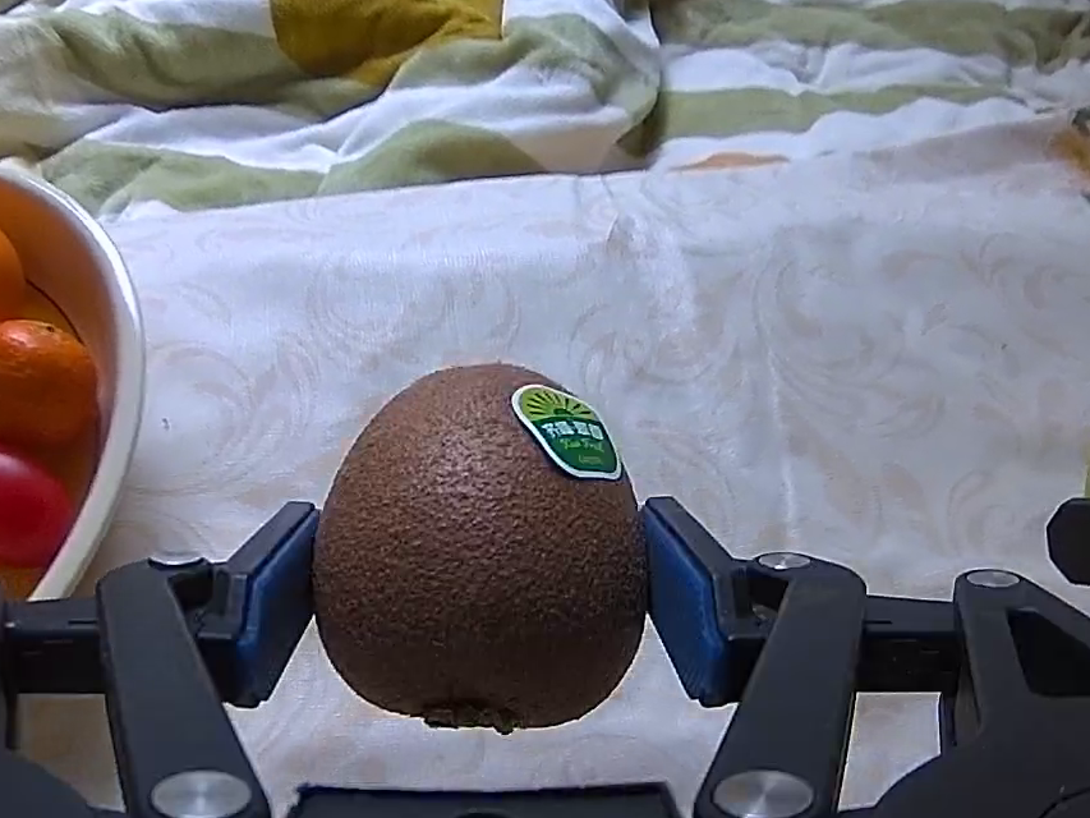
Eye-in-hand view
object width the brown kiwi near (478, 580) - 4.5 centimetres
the white bowl near (73, 262) distance from lens - 24.5 centimetres
